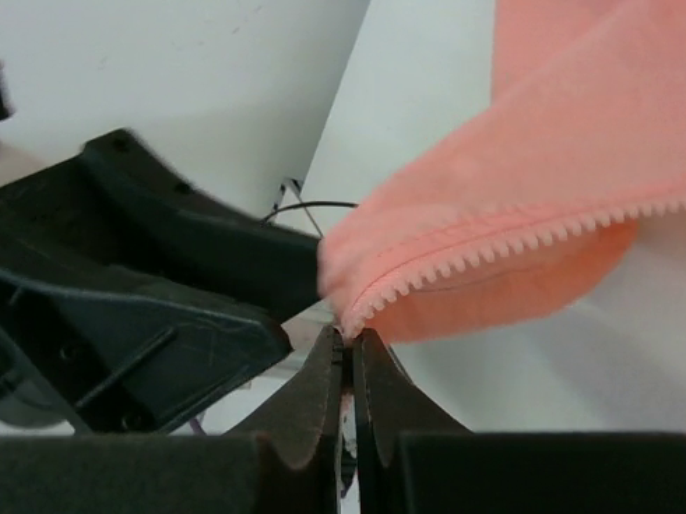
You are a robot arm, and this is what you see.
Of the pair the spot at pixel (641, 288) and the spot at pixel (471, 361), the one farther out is the spot at pixel (471, 361).
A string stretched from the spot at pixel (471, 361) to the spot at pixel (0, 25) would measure 0.630 metres.
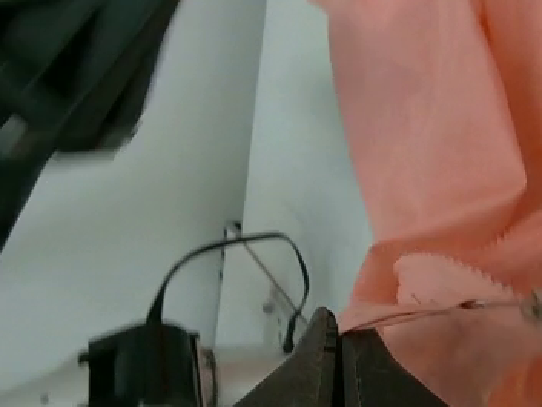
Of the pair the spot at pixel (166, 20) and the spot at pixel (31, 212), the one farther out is the spot at pixel (31, 212).
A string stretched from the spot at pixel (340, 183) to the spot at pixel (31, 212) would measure 0.464 metres.
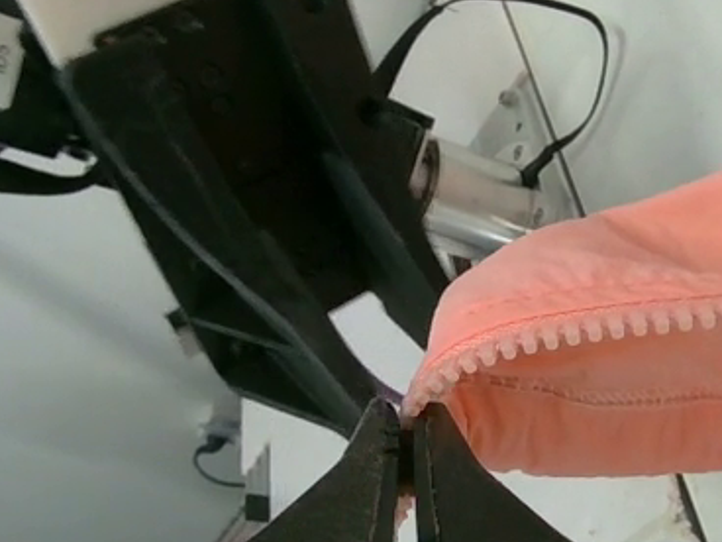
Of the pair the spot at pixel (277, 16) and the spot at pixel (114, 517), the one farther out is the spot at pixel (114, 517).
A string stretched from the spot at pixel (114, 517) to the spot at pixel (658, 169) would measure 1.356 metres.
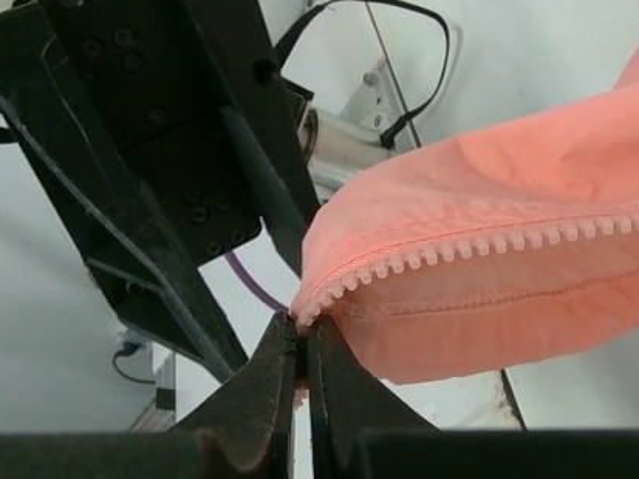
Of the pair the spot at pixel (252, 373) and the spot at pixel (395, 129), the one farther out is the spot at pixel (395, 129).
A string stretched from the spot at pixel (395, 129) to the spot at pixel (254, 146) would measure 0.315 metres.
